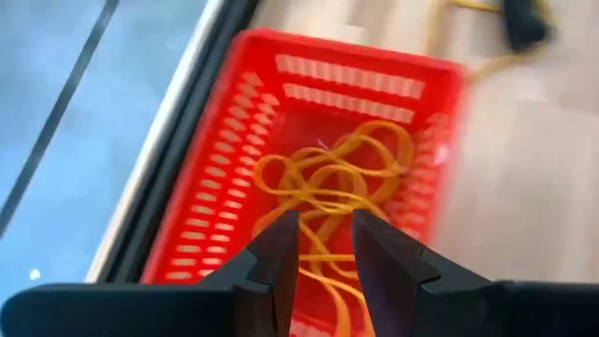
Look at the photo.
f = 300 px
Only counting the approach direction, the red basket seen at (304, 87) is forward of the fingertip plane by 9.0 centimeters.
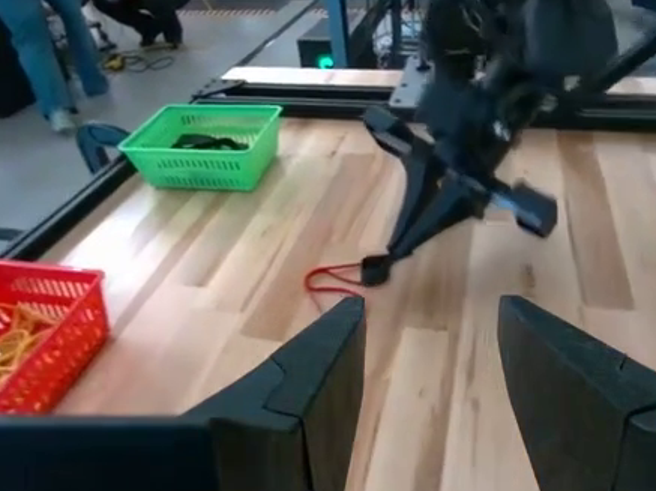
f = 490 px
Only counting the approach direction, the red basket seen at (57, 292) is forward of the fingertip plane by 23.8 centimeters.
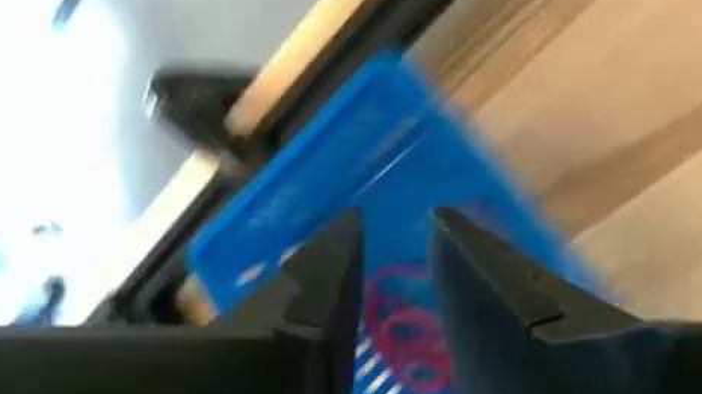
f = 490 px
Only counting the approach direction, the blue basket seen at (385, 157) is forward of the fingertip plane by 8.7 centimeters.
